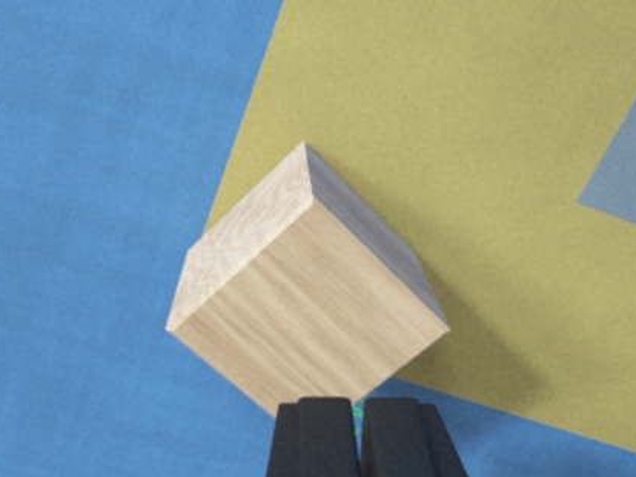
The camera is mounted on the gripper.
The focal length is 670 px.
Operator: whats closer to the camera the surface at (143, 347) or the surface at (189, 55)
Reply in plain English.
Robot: That's the surface at (189, 55).
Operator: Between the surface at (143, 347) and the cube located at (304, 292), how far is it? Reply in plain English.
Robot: roughly 6 cm
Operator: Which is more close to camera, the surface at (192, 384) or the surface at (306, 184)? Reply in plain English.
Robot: the surface at (306, 184)
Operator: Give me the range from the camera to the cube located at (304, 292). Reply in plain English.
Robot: About 11 cm.
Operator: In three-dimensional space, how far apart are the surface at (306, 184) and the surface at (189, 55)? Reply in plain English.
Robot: Estimated: 4 cm.
